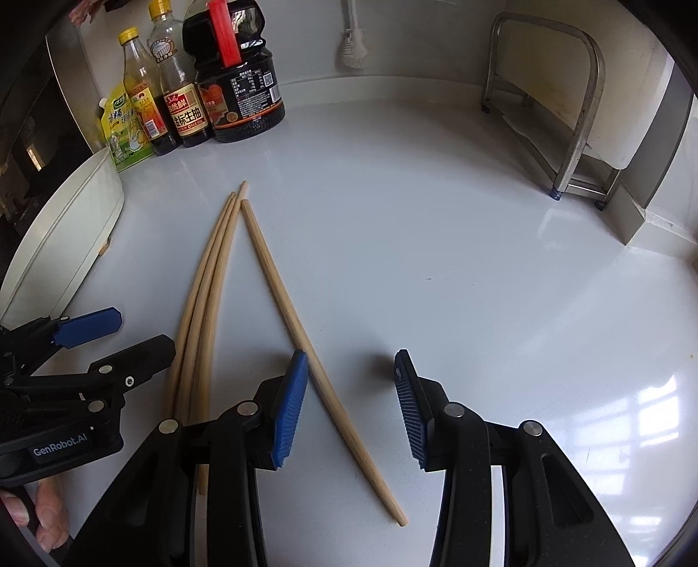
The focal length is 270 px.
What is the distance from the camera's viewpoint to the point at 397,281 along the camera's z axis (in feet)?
0.500

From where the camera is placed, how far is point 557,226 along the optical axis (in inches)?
6.59

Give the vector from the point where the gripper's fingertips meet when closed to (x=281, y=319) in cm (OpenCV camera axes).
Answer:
(-4.0, -2.4, 1.7)

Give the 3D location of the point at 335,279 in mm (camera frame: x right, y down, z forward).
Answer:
(-9, -10, 156)

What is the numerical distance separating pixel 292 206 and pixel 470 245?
13.1cm

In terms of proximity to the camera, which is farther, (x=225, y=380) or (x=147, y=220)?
(x=147, y=220)

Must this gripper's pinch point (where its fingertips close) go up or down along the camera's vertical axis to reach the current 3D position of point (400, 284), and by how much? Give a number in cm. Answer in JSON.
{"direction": "up", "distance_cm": 4.4}

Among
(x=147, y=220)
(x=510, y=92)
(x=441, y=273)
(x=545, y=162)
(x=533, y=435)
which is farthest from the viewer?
(x=510, y=92)

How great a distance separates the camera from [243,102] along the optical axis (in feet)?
0.766

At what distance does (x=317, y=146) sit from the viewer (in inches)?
9.52

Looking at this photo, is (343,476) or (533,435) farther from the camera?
(343,476)

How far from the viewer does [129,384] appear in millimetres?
86

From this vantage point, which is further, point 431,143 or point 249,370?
point 431,143

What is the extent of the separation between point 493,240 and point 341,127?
213 millimetres

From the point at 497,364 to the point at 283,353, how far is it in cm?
11.2

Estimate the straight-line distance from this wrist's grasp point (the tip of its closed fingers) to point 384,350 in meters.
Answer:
0.019

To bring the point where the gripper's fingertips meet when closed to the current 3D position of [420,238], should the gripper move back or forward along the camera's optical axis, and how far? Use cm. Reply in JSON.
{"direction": "forward", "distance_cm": 3.8}

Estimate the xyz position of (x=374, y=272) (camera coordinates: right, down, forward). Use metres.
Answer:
(0.014, -0.015, 0.156)

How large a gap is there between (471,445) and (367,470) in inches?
2.41

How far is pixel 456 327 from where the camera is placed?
13.5 centimetres

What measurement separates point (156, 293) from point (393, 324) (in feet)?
0.564

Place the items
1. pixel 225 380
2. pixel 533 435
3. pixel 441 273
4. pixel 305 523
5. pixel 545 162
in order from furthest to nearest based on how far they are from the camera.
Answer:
1. pixel 545 162
2. pixel 441 273
3. pixel 225 380
4. pixel 305 523
5. pixel 533 435

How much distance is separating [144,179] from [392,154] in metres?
0.348

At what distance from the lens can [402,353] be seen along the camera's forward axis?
0.378 feet

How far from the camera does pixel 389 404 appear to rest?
4.67 inches

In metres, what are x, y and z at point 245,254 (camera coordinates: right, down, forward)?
(-0.072, -0.029, 0.173)

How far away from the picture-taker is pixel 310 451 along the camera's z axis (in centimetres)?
11.0
